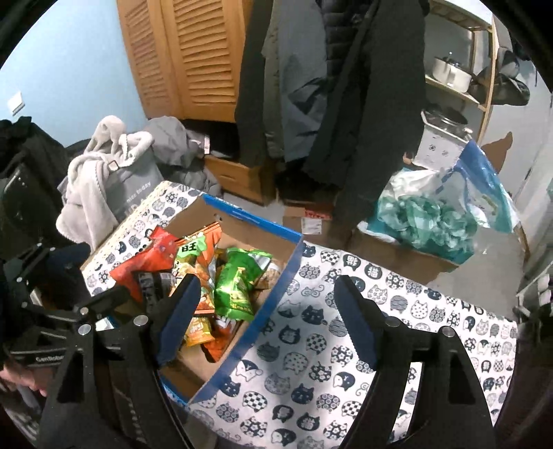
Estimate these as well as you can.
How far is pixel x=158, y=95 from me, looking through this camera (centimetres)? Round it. Approximately 80 cm.
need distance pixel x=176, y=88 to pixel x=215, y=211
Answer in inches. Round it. Approximately 27 in.
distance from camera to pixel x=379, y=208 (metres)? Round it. Approximately 0.49 m.
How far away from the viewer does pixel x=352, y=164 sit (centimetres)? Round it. Approximately 45 cm.
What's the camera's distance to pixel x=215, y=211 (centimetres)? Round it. Approximately 44 cm.
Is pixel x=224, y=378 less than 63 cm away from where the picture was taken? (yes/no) Yes.
